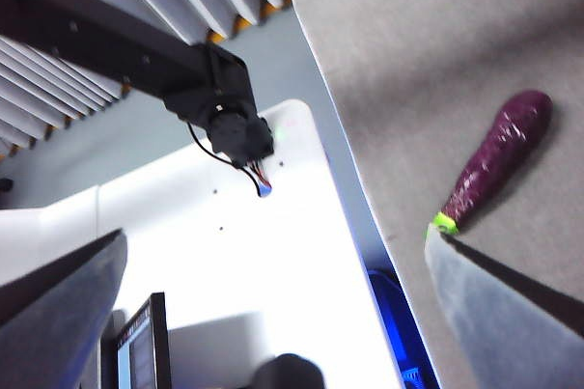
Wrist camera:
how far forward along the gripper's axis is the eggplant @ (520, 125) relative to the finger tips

25.4 centimetres

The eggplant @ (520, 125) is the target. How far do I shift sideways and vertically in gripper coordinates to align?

Right by 21.1 centimetres / down by 4.3 centimetres

